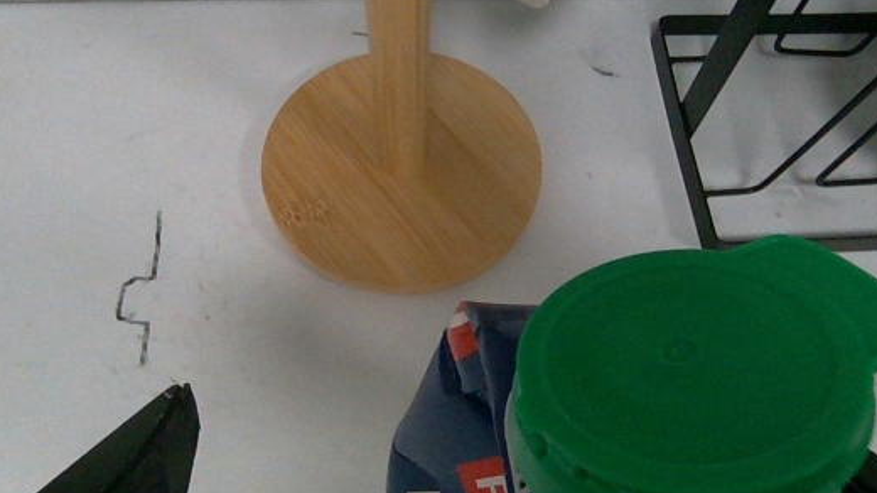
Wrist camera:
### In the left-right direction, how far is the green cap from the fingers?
0.7 in to the right

